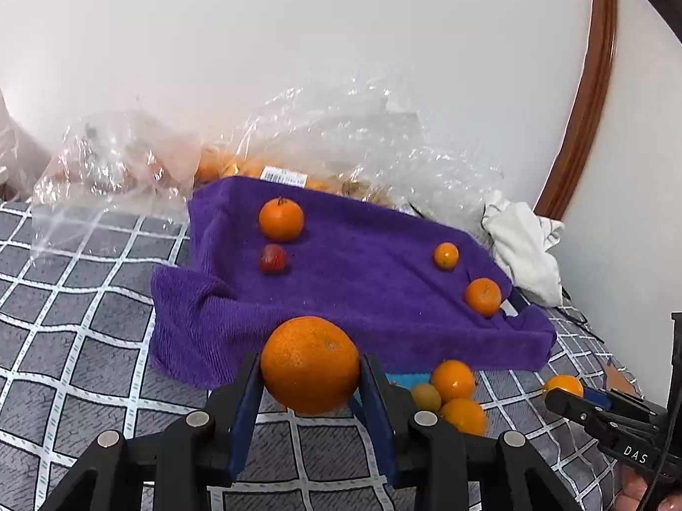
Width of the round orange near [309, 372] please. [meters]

My estimate is 0.04 meters.

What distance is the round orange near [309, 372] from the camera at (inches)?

4 inches.

